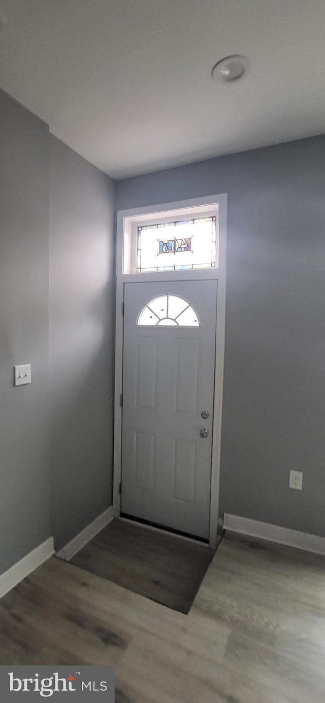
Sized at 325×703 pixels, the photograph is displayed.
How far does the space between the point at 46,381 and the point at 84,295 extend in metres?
0.67

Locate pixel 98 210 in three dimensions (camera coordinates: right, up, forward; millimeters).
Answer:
(-475, 1047, 2291)

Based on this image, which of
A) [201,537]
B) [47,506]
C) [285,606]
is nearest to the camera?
[285,606]

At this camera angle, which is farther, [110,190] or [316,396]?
[110,190]

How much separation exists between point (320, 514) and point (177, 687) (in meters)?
1.23

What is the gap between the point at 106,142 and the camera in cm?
195

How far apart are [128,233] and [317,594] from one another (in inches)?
103

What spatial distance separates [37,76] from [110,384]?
191 centimetres

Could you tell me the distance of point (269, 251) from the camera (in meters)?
1.99

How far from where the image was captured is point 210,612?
1.48 m

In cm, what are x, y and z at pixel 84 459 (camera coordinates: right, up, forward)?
(-57, -79, 226)

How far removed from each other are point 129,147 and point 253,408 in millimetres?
1899

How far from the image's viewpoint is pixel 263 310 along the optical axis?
6.66 feet

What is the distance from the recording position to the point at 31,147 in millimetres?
1673

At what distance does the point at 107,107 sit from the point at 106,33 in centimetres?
43

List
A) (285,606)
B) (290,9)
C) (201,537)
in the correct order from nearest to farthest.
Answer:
(290,9)
(285,606)
(201,537)

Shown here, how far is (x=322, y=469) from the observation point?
192 cm

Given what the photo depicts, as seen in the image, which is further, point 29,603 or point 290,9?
point 29,603

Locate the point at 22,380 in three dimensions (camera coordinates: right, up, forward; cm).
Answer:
(-76, -16, 167)

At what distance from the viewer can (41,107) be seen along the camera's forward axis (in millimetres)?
1632

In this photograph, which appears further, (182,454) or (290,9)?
(182,454)

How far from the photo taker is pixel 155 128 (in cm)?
181

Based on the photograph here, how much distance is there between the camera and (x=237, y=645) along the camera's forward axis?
4.32 ft
